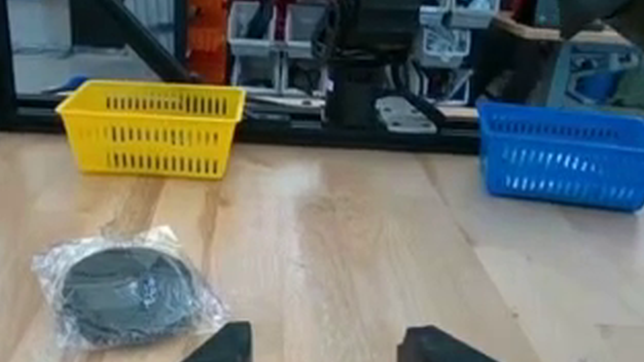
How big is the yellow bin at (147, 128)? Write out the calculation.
Real size ≈ 14.2 cm
Opposite edges: (63, 124), (234, 133)
Apparent size = √((234 − 63)² + (133 − 124)²) = 171 px
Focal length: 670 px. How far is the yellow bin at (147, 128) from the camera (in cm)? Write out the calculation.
Depth = focal length × real size ÷ apparent size = 670 × 14.2 ÷ 171 = 55.6 cm
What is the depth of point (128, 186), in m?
0.557
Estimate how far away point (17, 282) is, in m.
0.412
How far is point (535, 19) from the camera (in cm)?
206.9
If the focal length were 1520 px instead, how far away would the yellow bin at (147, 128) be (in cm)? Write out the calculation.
Depth = focal length × real size ÷ apparent size = 1520 × 14.2 ÷ 171 = 126.2 cm
